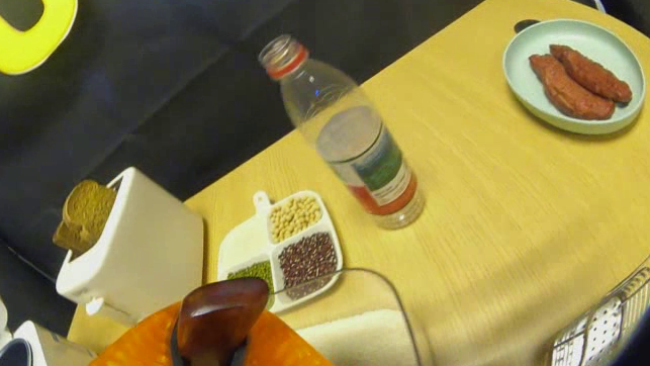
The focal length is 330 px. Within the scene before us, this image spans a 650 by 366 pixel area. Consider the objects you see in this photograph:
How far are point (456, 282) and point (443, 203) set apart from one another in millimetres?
95

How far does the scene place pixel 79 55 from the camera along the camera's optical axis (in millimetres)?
435

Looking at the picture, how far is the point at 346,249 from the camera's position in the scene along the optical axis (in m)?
0.345

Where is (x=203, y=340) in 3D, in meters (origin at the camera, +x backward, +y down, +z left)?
(-0.090, 0.059, 0.034)

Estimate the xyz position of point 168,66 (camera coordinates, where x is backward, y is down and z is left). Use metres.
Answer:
(-0.505, -0.244, 0.271)

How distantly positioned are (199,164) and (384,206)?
0.469 metres

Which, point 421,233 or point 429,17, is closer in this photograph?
point 421,233

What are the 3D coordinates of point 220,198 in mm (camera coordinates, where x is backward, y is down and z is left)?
(-545, 32, 179)

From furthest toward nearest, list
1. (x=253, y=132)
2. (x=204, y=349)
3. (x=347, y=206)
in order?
(x=253, y=132)
(x=347, y=206)
(x=204, y=349)

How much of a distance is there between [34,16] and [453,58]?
76.0cm

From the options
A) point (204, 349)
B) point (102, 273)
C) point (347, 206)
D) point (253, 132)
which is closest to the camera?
point (204, 349)

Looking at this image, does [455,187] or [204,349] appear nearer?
[204,349]

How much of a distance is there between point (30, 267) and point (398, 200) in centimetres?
94.4

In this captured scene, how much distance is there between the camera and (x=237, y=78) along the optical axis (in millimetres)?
556

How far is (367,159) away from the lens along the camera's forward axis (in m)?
0.252

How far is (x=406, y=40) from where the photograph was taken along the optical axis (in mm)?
593

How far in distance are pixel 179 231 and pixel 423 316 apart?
12.92 inches

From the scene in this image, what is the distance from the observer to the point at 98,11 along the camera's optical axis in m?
0.403

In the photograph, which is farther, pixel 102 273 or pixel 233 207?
pixel 233 207

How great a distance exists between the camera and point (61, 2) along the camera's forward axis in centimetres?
36.1

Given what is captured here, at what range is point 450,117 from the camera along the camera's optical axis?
39.0 centimetres

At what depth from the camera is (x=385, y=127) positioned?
25.5 centimetres

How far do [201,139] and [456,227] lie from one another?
508mm
